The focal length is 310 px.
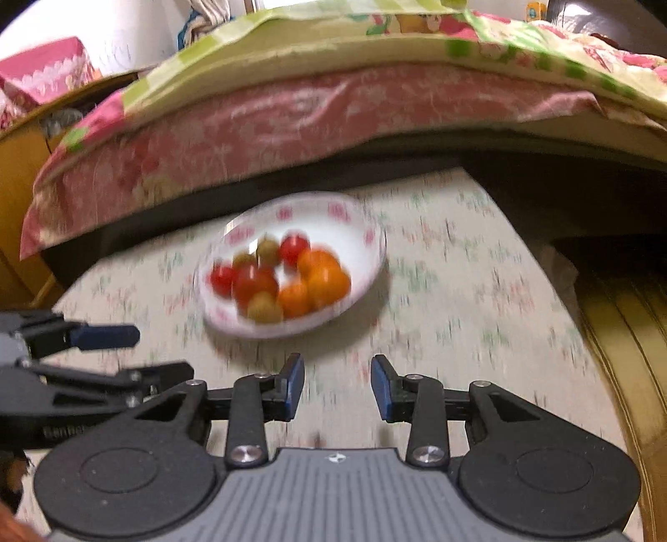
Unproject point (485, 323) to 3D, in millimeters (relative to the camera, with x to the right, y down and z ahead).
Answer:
(117, 27, 225)

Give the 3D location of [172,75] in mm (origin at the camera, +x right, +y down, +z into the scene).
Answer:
(-223, -291, 303)

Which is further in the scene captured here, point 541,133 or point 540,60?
point 541,133

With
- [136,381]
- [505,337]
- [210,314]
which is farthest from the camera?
[210,314]

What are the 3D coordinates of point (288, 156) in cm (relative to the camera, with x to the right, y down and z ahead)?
(-5.8, -15.9, 34.5)

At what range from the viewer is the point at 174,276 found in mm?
341

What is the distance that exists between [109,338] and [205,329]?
0.108 m

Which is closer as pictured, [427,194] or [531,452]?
[531,452]

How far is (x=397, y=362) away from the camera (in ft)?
0.720

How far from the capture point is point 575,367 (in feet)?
0.581

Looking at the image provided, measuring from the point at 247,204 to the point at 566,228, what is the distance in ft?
1.700

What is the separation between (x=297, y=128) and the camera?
32.7cm

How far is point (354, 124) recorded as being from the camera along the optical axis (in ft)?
1.070

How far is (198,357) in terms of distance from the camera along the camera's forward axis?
253mm

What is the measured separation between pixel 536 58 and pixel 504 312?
13.49 inches

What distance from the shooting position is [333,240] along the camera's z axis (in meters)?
0.313

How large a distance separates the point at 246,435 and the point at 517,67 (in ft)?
1.513

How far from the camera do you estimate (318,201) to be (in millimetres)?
331

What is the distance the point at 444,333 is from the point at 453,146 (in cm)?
26.0

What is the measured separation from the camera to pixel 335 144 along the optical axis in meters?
0.339

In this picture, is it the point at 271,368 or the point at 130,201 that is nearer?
the point at 271,368

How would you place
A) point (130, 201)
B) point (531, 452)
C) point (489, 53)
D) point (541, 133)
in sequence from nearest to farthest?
point (531, 452) < point (489, 53) < point (541, 133) < point (130, 201)

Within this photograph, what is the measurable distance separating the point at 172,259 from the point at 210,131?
17.2 cm
